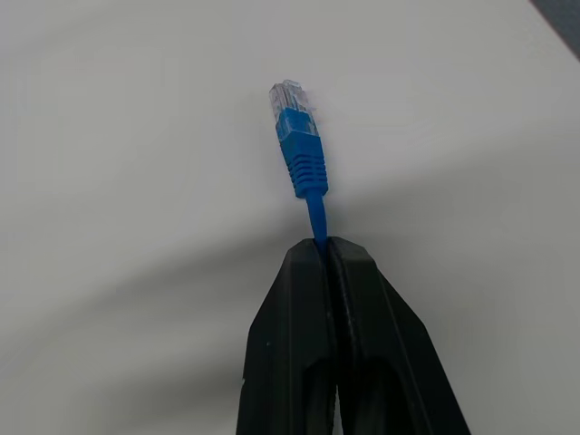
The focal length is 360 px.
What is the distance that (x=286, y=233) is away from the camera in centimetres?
10.8

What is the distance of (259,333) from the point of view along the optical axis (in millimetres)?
65

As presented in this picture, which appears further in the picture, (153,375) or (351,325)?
(153,375)

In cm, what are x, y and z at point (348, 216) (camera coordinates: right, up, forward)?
(1.9, 0.0, 11.0)

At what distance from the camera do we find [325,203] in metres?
0.112

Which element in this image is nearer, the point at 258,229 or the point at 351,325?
the point at 351,325

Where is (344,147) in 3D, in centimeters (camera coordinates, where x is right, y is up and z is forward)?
(2.0, 2.3, 11.8)

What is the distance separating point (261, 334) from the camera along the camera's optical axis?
0.210 ft

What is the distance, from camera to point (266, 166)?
0.382ft

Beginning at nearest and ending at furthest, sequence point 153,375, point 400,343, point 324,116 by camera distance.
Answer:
point 400,343, point 153,375, point 324,116

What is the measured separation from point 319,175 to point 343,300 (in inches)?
1.60

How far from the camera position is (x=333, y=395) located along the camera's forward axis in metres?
0.062

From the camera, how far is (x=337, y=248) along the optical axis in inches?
3.26

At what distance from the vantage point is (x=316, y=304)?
0.066m

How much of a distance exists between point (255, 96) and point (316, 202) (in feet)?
0.177

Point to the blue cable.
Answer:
(301,163)

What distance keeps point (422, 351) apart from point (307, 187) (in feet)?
0.167
